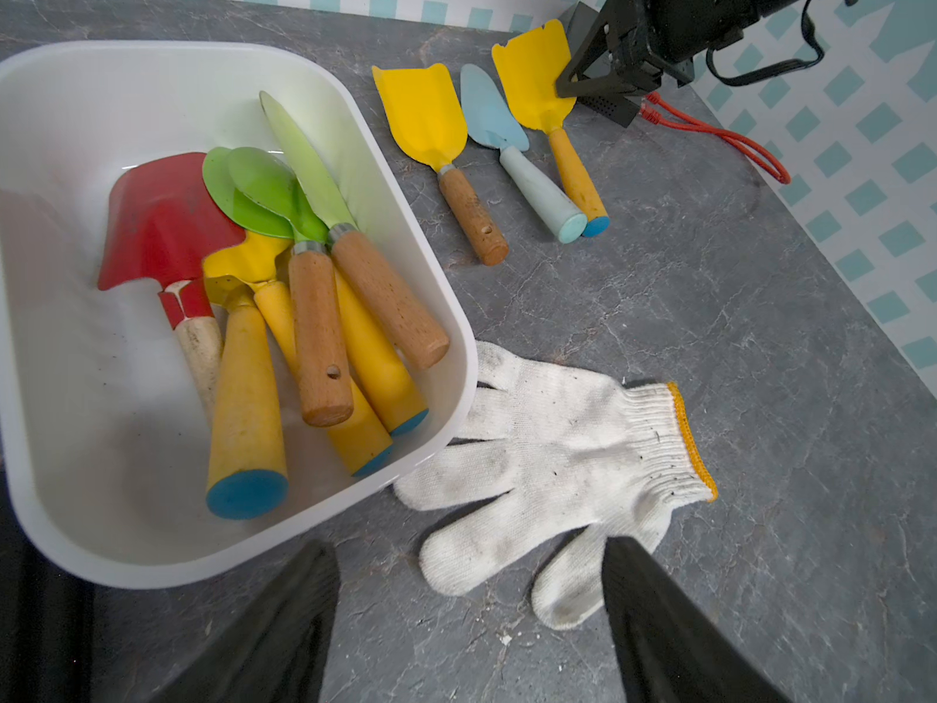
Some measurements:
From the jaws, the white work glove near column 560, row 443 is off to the right as seen in the photo.
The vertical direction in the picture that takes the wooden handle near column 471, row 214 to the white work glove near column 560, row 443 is down.
